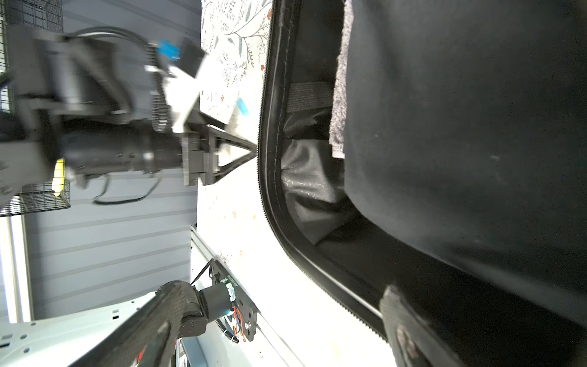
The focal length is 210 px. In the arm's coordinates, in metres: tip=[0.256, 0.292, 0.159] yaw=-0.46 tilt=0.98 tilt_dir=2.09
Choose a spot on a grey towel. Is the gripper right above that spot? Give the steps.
Grey towel: pixel (338, 95)
Going straight down, the gripper lands at: (365, 257)
Offset right in the picture ≈ -0.025 m
Offset up in the picture ≈ 0.115 m
Picture right, in the arm's axes = (cos(yaw), sin(yaw)) = (cos(-0.46), sin(-0.46)) = (0.896, -0.444)
Picture up, in the arm's axes = (-sin(yaw), cos(yaw)) = (0.444, 0.896)
Move = offset right × picture right + offset up × picture up = -0.025 × (0.896, -0.444) + 0.115 × (0.444, 0.896) = (0.029, 0.114) m
Target = tip + move = (0.256, 0.292) + (0.029, 0.114) = (0.285, 0.406) m
Length of the move = √(0.029² + 0.114²) = 0.118 m
Lined up (within 0.02 m)? 0.118 ≥ 0.02, so no
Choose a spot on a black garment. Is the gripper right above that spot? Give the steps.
Black garment: pixel (460, 127)
Going straight down, the gripper lands at: (365, 257)
Offset right in the picture ≈ 0.057 m
Offset up in the picture ≈ 0.069 m
Picture right, in the arm's axes = (cos(yaw), sin(yaw)) = (cos(-0.46), sin(-0.46)) = (0.896, -0.444)
Picture up, in the arm's axes = (-sin(yaw), cos(yaw)) = (0.444, 0.896)
Move = offset right × picture right + offset up × picture up = 0.057 × (0.896, -0.444) + 0.069 × (0.444, 0.896) = (0.082, 0.037) m
Target = tip + move = (0.256, 0.292) + (0.082, 0.037) = (0.338, 0.329) m
Length of the move = √(0.082² + 0.037²) = 0.090 m
Lined up (within 0.02 m)? 0.090 ≥ 0.02, so no
